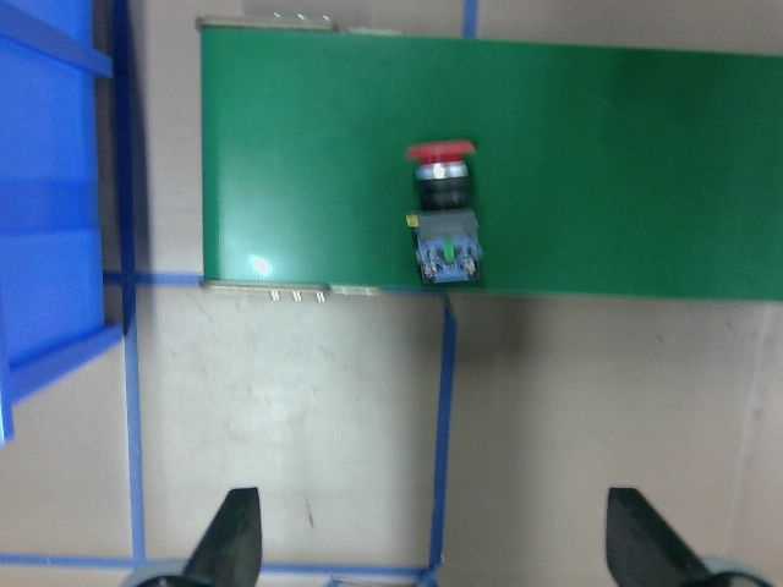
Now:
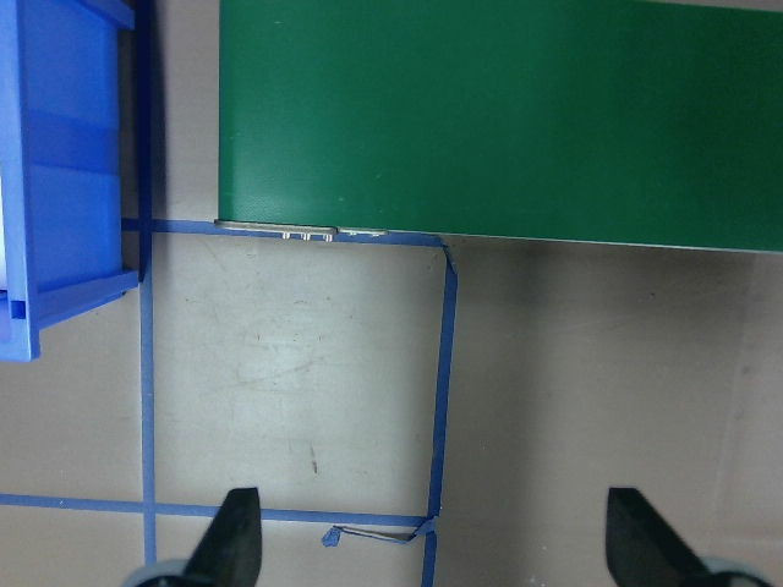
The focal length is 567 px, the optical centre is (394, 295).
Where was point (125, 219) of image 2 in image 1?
[107, 274]
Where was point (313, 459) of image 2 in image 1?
[309, 512]
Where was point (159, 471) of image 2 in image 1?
[150, 528]
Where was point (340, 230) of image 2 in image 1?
[331, 286]
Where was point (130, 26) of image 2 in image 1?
[107, 74]
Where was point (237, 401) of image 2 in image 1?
[229, 455]
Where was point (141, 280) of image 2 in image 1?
[125, 334]
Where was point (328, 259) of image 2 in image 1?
[321, 309]
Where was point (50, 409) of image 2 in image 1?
[35, 466]
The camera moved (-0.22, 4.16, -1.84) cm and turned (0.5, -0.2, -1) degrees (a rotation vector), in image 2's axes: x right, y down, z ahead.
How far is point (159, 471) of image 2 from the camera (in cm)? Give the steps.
In image 1: (150, 528)
Lens distortion: small
With the camera's turn undone = (150, 528) rotated by (-0.5, 0.2, 1) degrees = (147, 529)
Shift in y = 529 - 471 = 58 px
Pixels from centre = 529 - 295 = 234 px
Depth = (focal length * move down - pixels from centre * move ahead) / shift = (567 * 4.16 - 234 * (-1.84)) / 58 = (2358.72 - (-430.56)) / 58 = 2789.28 / 58 = 48.1 cm
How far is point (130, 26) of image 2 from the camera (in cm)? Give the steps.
In image 1: (107, 74)
Lens distortion: small
With the camera's turn undone = (107, 74) rotated by (-0.5, 0.2, 1) degrees = (114, 75)
Shift in y = 75 - 26 = 49 px
Pixels from centre = 75 - 295 = -220 px
Depth = (focal length * move down - pixels from centre * move ahead) / shift = (567 * 4.16 - (-220) * (-1.84)) / 49 = (2358.72 - 404.8) / 49 = 1953.92 / 49 = 39.9 cm
